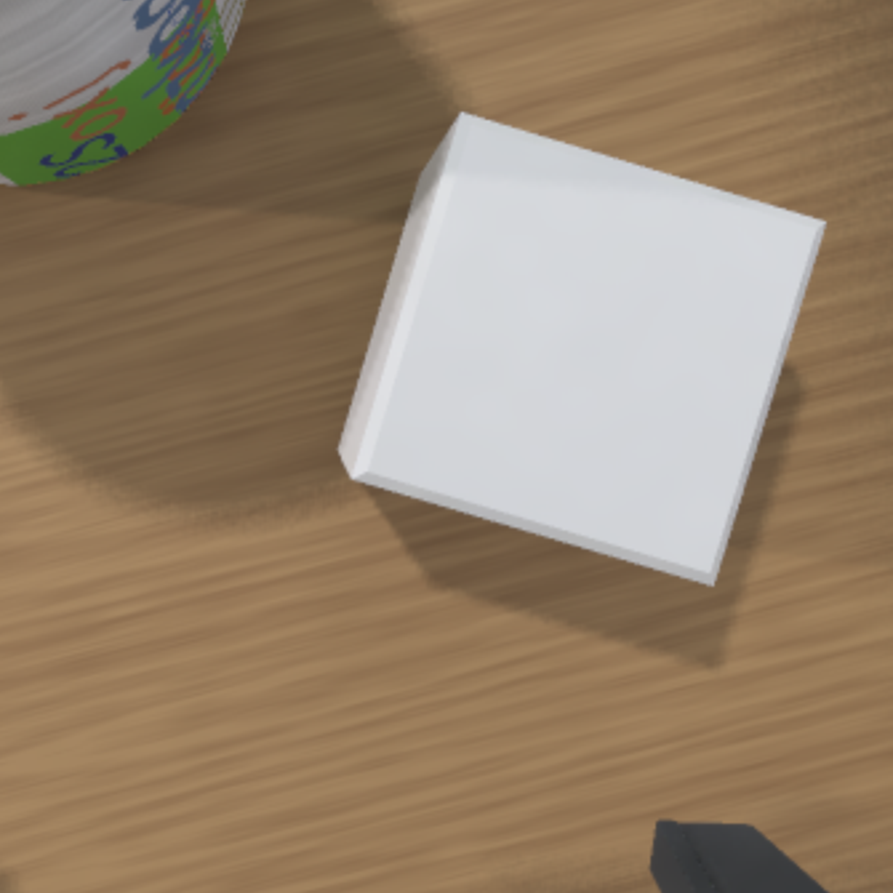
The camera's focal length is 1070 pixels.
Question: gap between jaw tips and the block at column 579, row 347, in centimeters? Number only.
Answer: 7.1

